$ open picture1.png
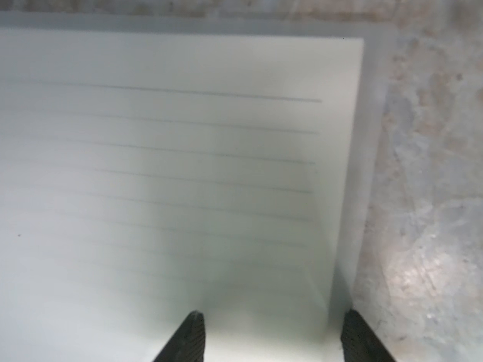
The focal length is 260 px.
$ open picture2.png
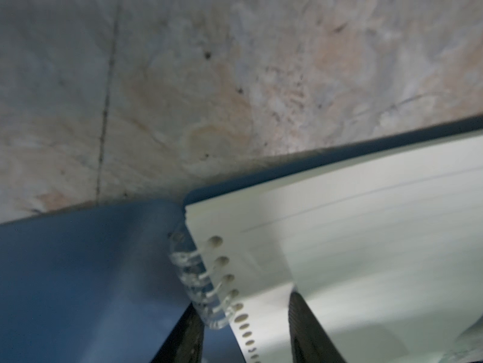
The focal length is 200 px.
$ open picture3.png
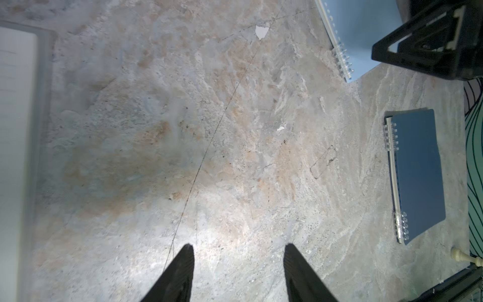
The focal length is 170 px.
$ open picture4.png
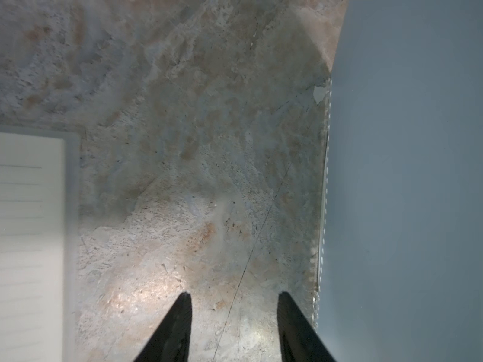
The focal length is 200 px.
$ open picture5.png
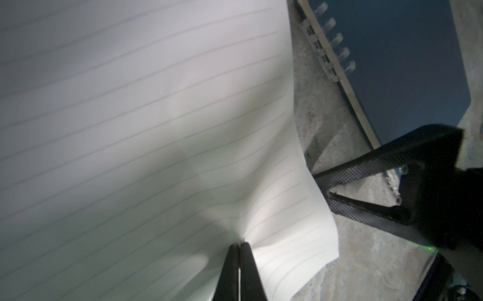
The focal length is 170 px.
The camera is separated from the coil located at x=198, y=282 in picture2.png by 7 cm.
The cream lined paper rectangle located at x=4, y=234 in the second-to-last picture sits 11 cm from the camera.
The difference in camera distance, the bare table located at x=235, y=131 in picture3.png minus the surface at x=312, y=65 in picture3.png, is -4 cm.
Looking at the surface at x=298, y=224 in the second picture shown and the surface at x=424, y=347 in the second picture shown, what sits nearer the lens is the surface at x=298, y=224 in the second picture shown.
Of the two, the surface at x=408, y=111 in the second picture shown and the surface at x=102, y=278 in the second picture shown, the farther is the surface at x=102, y=278 in the second picture shown.
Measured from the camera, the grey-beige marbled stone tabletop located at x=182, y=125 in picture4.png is 14 cm away.
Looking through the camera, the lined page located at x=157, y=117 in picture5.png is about 7 cm away.
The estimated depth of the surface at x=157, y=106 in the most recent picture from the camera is 7 cm.
